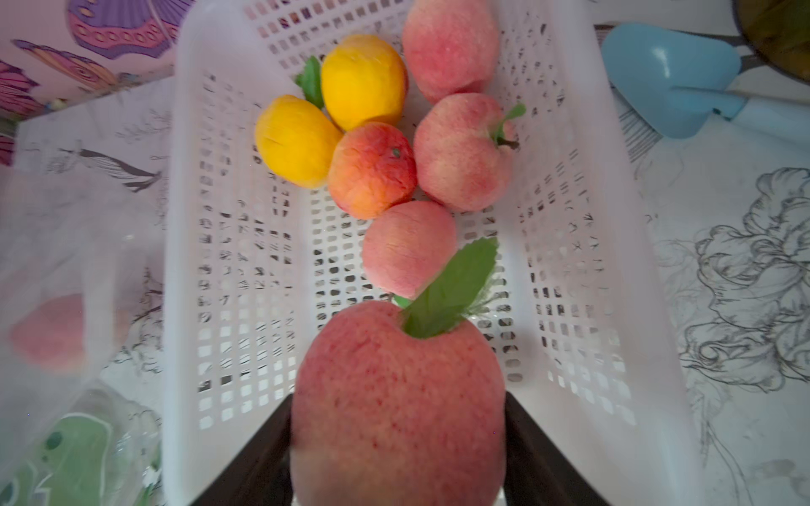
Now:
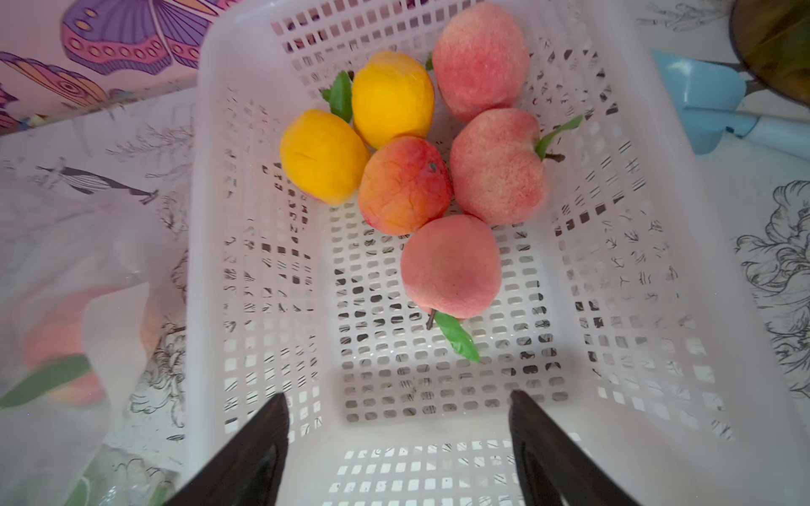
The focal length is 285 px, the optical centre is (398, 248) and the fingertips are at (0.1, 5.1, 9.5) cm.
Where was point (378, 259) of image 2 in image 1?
[353, 242]
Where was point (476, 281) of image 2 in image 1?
[423, 267]
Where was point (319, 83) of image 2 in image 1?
[298, 67]
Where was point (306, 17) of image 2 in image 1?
[277, 2]
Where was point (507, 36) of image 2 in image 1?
[469, 17]
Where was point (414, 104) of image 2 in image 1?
[379, 89]
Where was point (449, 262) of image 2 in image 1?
[399, 248]
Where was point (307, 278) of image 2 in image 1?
[287, 258]
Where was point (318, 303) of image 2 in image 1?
[297, 281]
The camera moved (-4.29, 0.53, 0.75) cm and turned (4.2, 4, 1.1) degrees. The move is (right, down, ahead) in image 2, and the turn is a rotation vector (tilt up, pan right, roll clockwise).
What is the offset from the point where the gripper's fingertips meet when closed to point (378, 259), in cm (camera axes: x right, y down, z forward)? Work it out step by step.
In image 1: (353, 242)
Lens distortion: small
Without the rotation = (353, 242) rotated by (-4.2, -4, -1.1) degrees = (332, 264)
Shift in x = 332 - 378 = -46 px
Pixels from centre = 332 - 398 = -66 px
Depth = (focal length * move right - pixels from centre * move ahead) / shift = (285 * (-4.29) - (-66) * 0.75) / (-46) = (-1222.65 - (-49.5)) / (-46) = -1173.15 / (-46) = 25.5 cm
Right of the camera = (x - centre x) * depth / focal length = (378 - 398) * 25.5 / 285 = -1.8 cm
Down from the camera = (y - centre y) * depth / focal length = (259 - 248) * 25.5 / 285 = 1.0 cm
From the fingertips = (right, down, depth) - fingertips = (-1.8, 1.0, 25.5) - (0.1, 5.1, 9.5) = (-1.9, -4.1, 16.0) cm
Between the fingers? no
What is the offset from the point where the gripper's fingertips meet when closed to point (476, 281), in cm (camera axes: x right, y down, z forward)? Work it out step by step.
In image 1: (423, 267)
Lens distortion: small
Without the rotation = (423, 267) rotated by (-4.2, -4, -1.1) degrees = (404, 288)
Shift in x = 404 - 476 = -72 px
Pixels from centre = 404 - 398 = 6 px
Depth = (focal length * move right - pixels from centre * move ahead) / shift = (285 * (-4.29) - 6 * 0.75) / (-72) = (-1222.65 - 4.5) / (-72) = -1227.15 / (-72) = 17.0 cm
Right of the camera ≈ 4.6 cm
Down from the camera ≈ 1.8 cm
From the fingertips = (right, down, depth) - fingertips = (4.6, 1.8, 17.0) - (0.1, 5.1, 9.5) = (4.5, -3.3, 7.5) cm
Between the fingers? no
